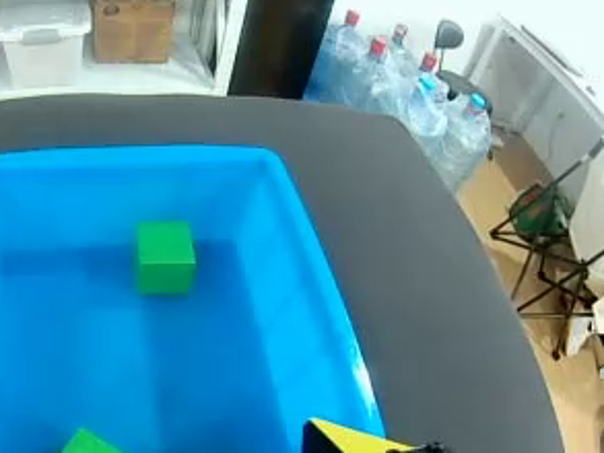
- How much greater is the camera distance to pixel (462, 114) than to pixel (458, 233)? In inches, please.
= 40.4
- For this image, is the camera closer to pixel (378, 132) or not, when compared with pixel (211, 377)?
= no
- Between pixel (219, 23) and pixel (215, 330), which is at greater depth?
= pixel (219, 23)
